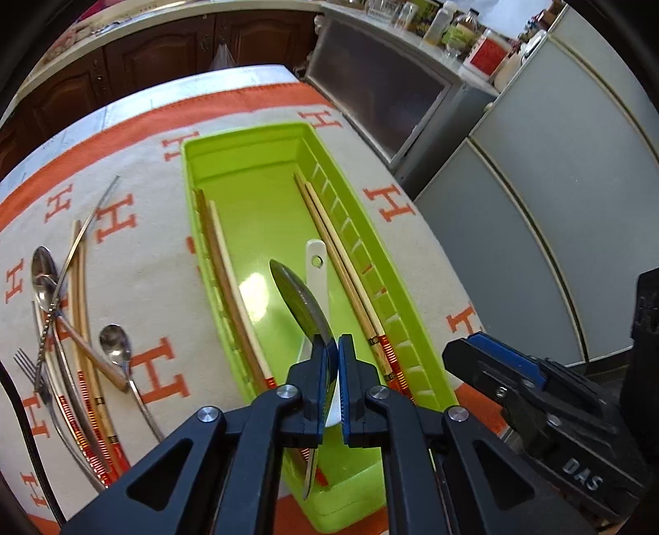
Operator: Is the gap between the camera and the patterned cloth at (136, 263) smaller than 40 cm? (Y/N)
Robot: Y
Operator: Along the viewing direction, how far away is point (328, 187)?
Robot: 20.5 cm
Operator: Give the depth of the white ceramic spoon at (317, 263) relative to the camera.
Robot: 16.1 cm
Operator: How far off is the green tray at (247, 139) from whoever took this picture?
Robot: 19.4 cm
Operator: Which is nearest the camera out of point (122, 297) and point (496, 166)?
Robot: Point (122, 297)
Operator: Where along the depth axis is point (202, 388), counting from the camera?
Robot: 14.7 cm
